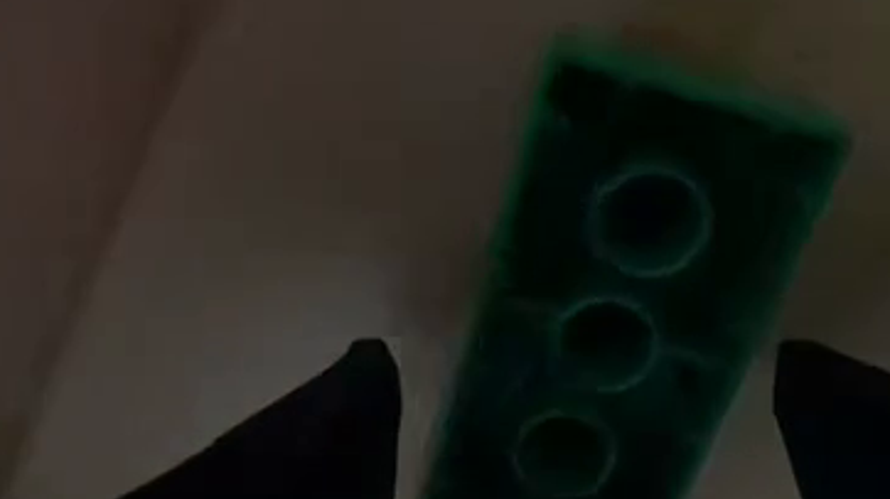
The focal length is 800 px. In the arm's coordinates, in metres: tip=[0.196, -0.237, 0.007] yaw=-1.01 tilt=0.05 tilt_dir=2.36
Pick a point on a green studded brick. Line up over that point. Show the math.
Green studded brick: at (630, 340)
Where the gripper would land: (595, 346)
Offset right in the image ≈ 0.005 m
Offset up in the image ≈ 0.002 m
Image right, in the arm's axes = (cos(yaw), sin(yaw)) = (cos(-1.01), sin(-1.01)) = (0.532, -0.847)
Image up, in the arm's axes = (-sin(yaw), cos(yaw)) = (0.847, 0.532)
Move = offset right × image right + offset up × image up = 0.005 × (0.532, -0.847) + 0.002 × (0.847, 0.532) = (0.004, -0.003) m
Goal = tip + move = (0.196, -0.237) + (0.004, -0.003) = (0.200, -0.240) m
Distance to move = √(0.004² + (-0.003)²) = 0.005 m
Lined up already (within 0.02 m)? 0.005 < 0.02, so yes
